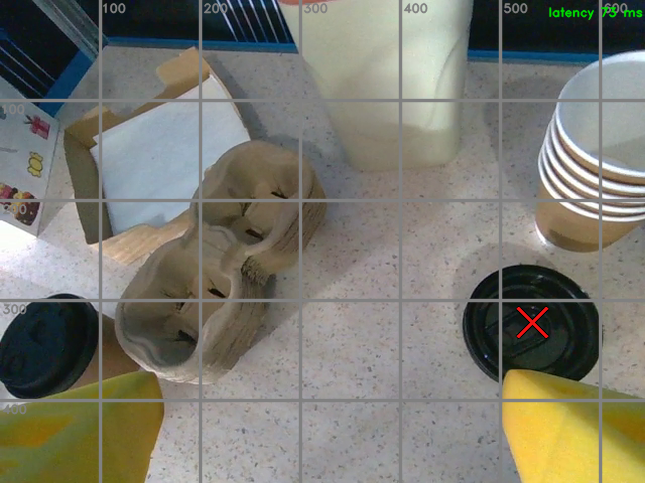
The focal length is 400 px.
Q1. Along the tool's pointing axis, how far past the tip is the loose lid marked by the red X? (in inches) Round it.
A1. About 7 in.

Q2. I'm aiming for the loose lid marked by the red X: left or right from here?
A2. Right.

